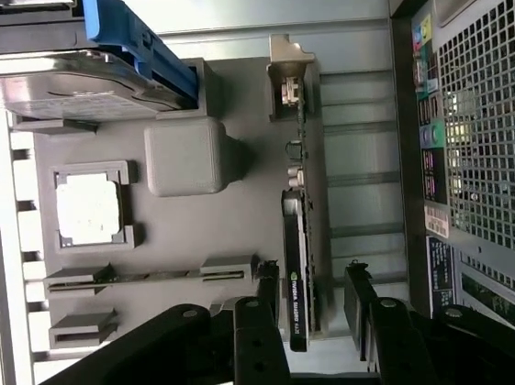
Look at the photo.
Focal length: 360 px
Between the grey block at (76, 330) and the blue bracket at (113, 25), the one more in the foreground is the blue bracket.
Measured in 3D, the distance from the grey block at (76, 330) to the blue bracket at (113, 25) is 23 centimeters.
